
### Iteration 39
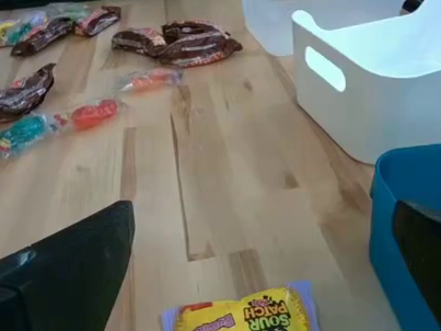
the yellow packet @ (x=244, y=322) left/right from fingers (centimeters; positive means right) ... -0.9

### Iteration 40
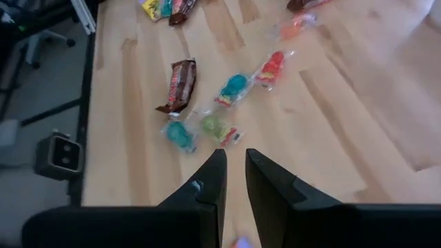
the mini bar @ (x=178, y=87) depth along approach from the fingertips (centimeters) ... 21.0
